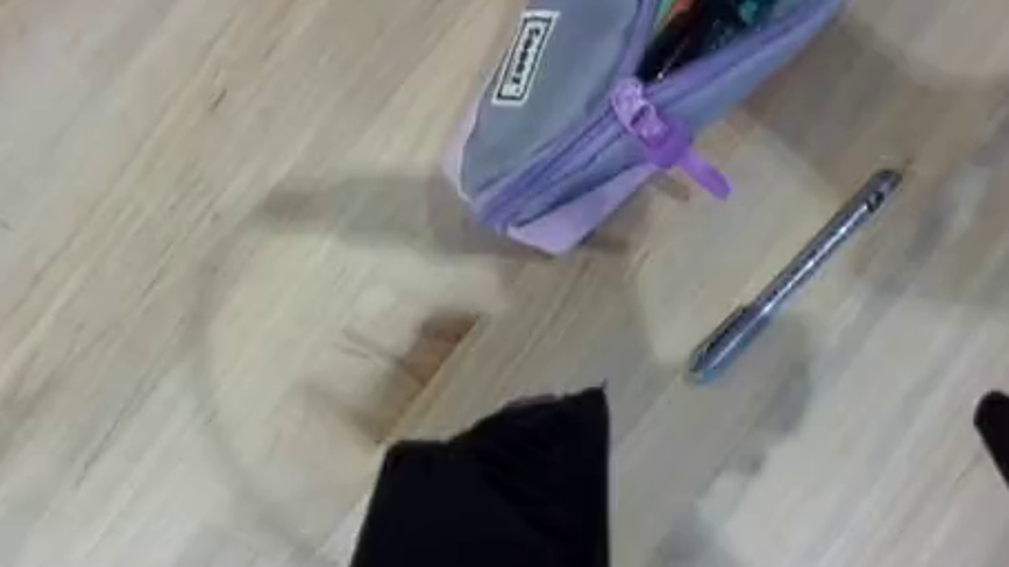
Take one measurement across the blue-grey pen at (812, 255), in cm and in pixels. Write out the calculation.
True span ~ 14.3 cm
Endpoints: (692, 376), (896, 172)
Span in pixels = sqrt((896 - 692)**2 + (376 - 172)**2) = 288 px
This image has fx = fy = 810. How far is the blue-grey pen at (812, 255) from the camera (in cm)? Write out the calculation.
Distance = focal length * true span / span in pixels = 810 * 14.3 / 288 = 40.2 cm
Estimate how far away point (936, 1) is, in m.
0.406
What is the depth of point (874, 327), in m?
0.413
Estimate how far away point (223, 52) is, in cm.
35.0
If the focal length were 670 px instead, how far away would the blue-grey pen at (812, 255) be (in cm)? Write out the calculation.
Distance = focal length * true span / span in pixels = 670 * 14.3 / 288 = 33.3 cm
